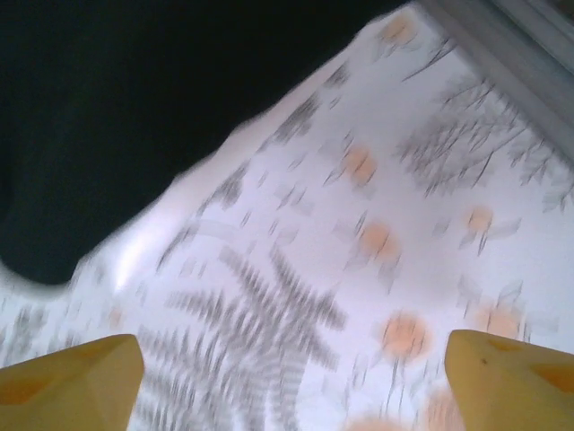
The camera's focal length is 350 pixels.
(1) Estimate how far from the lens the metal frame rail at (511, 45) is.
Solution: About 134 mm.
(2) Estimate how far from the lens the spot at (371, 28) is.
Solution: About 158 mm.
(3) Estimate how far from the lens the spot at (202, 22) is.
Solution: About 154 mm.
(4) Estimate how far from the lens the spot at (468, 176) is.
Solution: About 143 mm.
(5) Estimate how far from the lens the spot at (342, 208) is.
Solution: About 161 mm.
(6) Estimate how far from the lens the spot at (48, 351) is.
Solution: About 223 mm.
